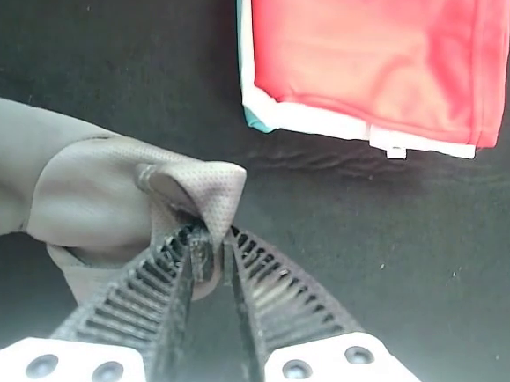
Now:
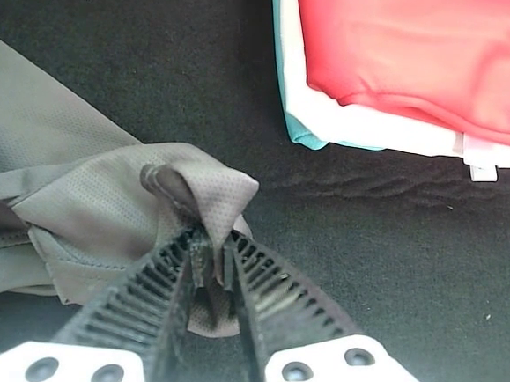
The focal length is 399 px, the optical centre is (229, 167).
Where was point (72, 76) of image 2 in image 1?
[78, 72]
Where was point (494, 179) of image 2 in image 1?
[403, 157]
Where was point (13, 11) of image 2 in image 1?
[29, 17]
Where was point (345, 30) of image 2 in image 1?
[282, 47]
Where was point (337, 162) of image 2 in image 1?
[284, 142]
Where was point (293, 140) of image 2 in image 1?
[249, 125]
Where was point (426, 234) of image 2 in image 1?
[350, 197]
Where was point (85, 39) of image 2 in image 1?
[87, 41]
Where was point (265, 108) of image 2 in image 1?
[230, 99]
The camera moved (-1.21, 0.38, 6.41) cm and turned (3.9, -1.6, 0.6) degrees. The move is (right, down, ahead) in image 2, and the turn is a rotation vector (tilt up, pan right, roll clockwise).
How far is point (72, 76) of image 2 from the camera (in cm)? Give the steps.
Match in image 1: (78, 72)
Lens distortion: small
Without the rotation = (78, 72) rotated by (-3.9, 1.6, -0.6) degrees = (92, 103)
Shift in y = 103 - 76 = 27 px
Pixels from centre = 103 - 167 = -64 px
Depth = (focal length * move down - pixels from centre * move ahead) / shift = (399 * 0.38 - (-64) * 6.41) / 27 = (151.62 - (-410.24)) / 27 = 561.86 / 27 = 20.8 cm
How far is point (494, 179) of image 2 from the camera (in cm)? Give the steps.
Match in image 1: (403, 157)
Lens distortion: small
Without the rotation = (403, 157) rotated by (-3.9, 1.6, -0.6) degrees = (417, 182)
Shift in x = 417 - 494 = -77 px
Pixels from centre = 417 - 229 = 188 px
Depth = (focal length * move right - pixels from centre * move ahead) / shift = (399 * (-1.21) - 188 * 6.41) / (-77) = (-482.79 - 1205.08) / (-77) = -1687.87 / (-77) = 21.9 cm
